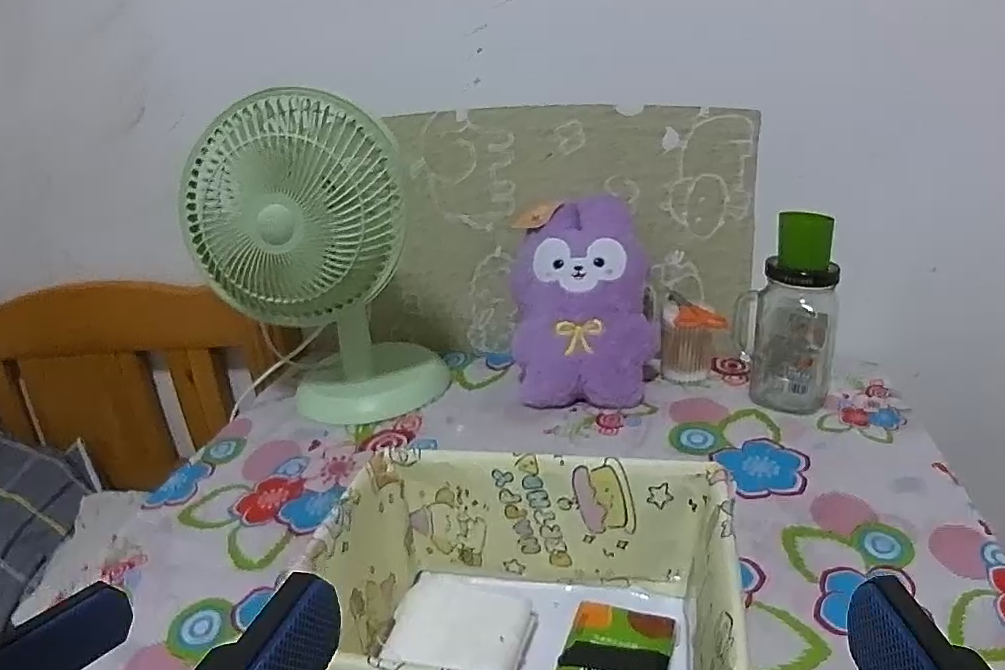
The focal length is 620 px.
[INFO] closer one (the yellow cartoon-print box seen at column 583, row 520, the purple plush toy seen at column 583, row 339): The yellow cartoon-print box
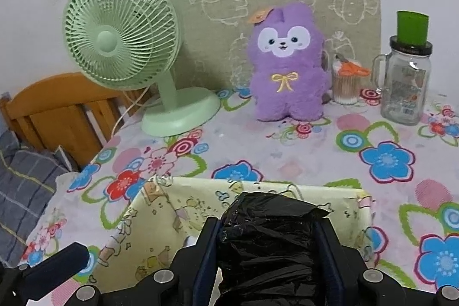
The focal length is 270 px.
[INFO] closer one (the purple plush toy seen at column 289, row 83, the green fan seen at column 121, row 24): The green fan
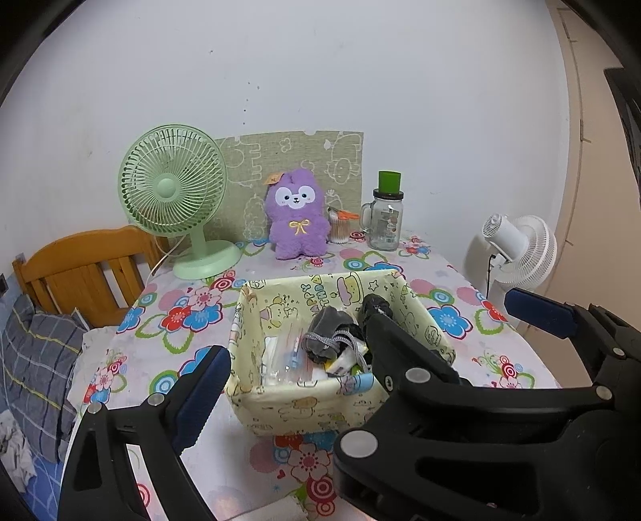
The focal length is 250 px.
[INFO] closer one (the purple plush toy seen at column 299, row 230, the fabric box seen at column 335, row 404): The fabric box
